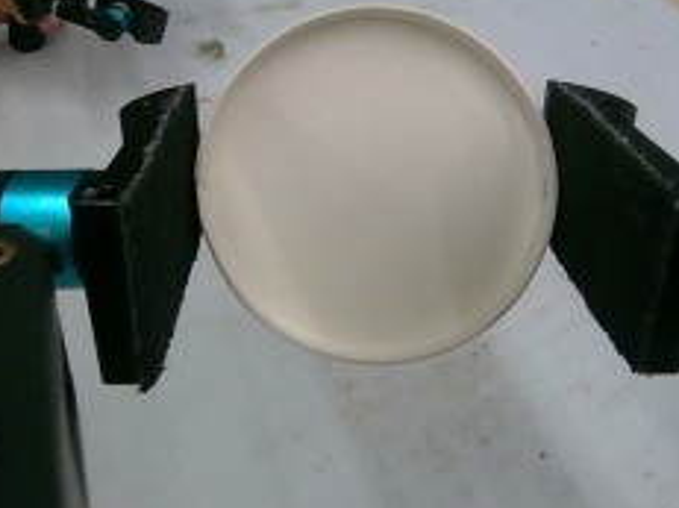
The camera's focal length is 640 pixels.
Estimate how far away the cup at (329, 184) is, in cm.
9.5
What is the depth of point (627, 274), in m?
0.083
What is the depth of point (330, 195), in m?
0.097
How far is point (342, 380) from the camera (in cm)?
26.0
